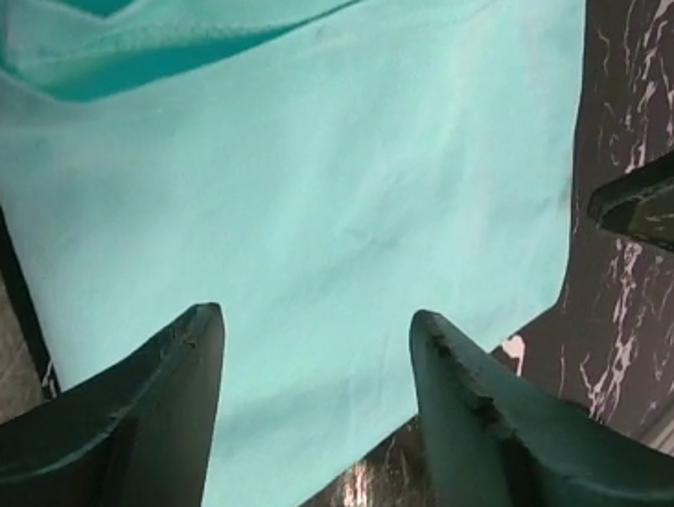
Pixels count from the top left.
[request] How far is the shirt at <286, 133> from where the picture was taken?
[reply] 20.0 cm
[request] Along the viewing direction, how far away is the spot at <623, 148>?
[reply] 40.8 cm
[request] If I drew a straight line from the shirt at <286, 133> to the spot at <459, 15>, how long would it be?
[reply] 7.4 cm
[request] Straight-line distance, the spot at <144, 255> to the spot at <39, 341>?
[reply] 3.6 cm
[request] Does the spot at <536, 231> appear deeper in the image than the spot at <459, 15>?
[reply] yes
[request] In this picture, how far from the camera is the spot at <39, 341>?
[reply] 18.6 cm
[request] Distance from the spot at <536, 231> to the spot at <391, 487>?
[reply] 13.5 cm
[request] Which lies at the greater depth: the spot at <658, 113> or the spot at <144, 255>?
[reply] the spot at <658, 113>
